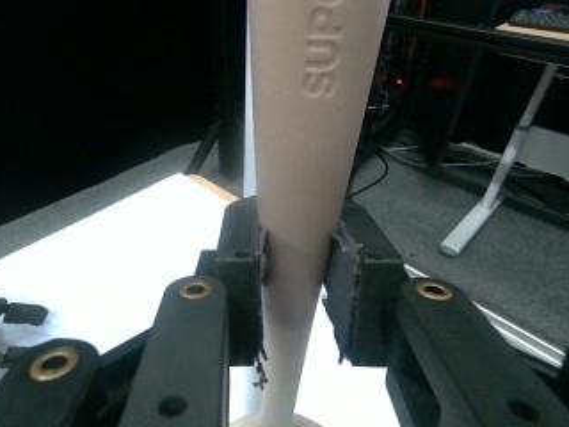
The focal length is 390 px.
Now find how far the surface at (59, 93) is from the surface at (470, 82).
A) 7.4 feet B) 5.1 feet
-> B)
Distance of the surface at (470, 82) from the lens?
A) 2.7 feet B) 1.4 feet C) 4.9 feet
-> C)
How far back from the lens is the surface at (59, 93)?
A) 3.1 feet B) 4.6 feet
-> B)
